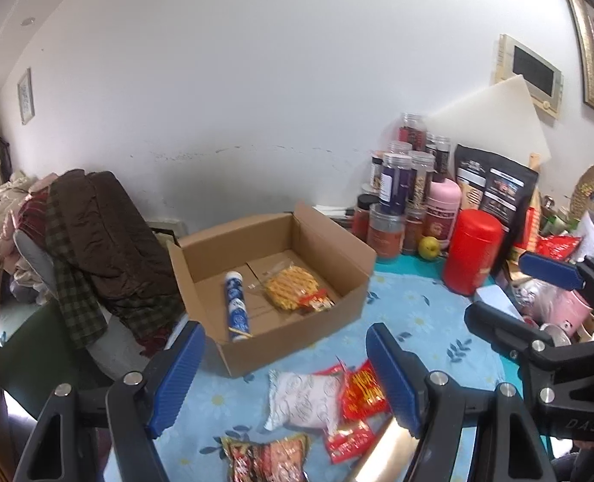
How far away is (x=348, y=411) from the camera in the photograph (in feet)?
0.792

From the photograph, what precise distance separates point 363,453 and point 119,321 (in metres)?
0.805

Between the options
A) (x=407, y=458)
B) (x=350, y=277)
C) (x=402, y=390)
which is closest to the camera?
(x=402, y=390)

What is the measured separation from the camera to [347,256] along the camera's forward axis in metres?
0.416

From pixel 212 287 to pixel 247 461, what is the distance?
32.7cm

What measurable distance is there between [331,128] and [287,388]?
609 mm

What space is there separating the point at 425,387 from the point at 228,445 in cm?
26.9

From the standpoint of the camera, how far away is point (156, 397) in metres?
0.061

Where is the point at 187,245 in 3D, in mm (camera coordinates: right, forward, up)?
(-196, 443, -6)

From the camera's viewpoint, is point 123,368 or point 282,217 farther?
point 123,368

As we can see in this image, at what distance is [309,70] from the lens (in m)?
0.578

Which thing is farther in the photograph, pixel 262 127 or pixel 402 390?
pixel 262 127

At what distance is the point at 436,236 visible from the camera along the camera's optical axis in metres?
0.559

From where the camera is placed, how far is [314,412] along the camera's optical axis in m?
0.247

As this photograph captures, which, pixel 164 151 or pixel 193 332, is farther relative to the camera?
pixel 164 151

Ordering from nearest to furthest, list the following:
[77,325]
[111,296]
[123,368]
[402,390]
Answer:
[402,390]
[77,325]
[123,368]
[111,296]

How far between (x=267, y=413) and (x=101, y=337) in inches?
25.07

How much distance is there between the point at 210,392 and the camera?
29.3 centimetres

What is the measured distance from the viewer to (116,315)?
0.691m

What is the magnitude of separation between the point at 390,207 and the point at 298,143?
336 millimetres

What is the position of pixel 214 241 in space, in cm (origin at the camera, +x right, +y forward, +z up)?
(-15.2, 47.0, 0.0)

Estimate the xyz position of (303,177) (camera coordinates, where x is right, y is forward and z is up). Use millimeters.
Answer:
(19, 743, 182)

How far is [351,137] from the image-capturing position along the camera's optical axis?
0.646 meters
